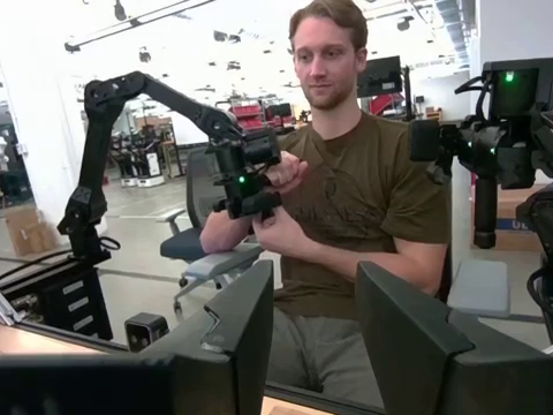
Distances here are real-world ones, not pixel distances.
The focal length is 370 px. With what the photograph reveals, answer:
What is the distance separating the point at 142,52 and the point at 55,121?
1.35 meters

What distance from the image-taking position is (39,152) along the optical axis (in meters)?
3.38

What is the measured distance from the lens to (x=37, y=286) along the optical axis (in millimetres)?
721

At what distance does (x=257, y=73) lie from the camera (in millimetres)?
4262

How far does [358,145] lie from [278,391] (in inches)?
16.63

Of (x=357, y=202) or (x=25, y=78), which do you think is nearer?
(x=357, y=202)

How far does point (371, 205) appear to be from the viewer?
61.7 cm

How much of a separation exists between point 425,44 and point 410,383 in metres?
4.72

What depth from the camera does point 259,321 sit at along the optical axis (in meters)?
0.08

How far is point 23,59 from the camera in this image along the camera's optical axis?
322.0 centimetres

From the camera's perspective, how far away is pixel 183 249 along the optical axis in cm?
202.9

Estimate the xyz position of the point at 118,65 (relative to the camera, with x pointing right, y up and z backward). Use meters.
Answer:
(-1.769, 1.588, -4.176)

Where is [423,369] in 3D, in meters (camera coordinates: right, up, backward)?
(0.026, -0.029, -0.065)

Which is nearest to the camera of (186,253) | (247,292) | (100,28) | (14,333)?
(247,292)

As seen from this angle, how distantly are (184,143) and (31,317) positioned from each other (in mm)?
3845

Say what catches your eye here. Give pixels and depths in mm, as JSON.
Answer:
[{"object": "seated person", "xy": [341, 196], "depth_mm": 635}]

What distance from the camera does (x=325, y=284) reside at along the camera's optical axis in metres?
0.67

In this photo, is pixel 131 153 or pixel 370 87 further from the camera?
pixel 131 153
